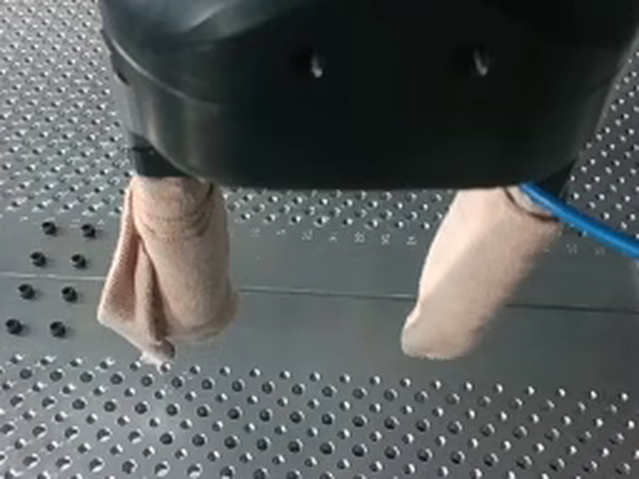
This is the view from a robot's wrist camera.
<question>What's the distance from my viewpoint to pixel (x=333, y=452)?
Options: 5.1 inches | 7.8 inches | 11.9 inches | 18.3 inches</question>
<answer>18.3 inches</answer>
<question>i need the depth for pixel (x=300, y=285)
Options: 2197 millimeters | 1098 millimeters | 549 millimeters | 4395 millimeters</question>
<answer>549 millimeters</answer>
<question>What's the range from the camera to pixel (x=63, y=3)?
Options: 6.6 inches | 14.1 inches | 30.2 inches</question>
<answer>30.2 inches</answer>
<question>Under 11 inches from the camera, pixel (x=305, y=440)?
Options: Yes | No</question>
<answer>No</answer>
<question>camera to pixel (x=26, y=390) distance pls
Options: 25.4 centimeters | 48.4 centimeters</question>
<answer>48.4 centimeters</answer>
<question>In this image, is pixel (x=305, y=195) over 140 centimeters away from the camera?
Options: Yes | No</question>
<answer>No</answer>
